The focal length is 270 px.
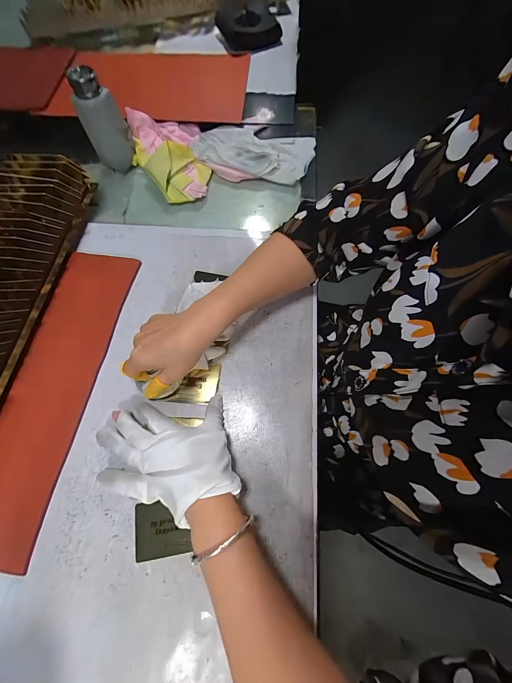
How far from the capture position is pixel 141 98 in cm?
58.3

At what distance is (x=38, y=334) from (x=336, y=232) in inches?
15.62

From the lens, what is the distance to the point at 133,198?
0.47 meters

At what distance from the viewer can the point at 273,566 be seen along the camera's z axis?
0.27 meters

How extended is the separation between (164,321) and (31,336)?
0.21 meters

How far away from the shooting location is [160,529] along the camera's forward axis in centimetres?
28.4

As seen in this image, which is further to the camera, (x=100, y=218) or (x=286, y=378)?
(x=100, y=218)

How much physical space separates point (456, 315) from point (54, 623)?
1.453 feet

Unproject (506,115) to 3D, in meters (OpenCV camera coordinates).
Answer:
(0.134, -0.121, 0.143)

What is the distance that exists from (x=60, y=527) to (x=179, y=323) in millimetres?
255

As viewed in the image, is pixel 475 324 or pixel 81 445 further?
pixel 81 445

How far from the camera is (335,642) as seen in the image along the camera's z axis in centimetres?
87.4

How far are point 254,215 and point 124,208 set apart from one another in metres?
0.23

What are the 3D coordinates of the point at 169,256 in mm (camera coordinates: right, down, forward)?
(-133, -132, 414)

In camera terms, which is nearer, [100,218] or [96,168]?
[100,218]

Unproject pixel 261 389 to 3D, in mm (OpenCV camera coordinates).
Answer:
(7, 60, 335)

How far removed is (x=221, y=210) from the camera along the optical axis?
45.4 cm

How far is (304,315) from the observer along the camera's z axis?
36.3 cm

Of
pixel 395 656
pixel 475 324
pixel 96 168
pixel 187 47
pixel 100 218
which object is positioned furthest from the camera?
pixel 395 656

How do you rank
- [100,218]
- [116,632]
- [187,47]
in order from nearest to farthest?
1. [116,632]
2. [100,218]
3. [187,47]

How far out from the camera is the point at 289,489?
294 millimetres

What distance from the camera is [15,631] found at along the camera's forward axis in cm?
25.7

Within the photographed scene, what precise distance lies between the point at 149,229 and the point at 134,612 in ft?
1.58
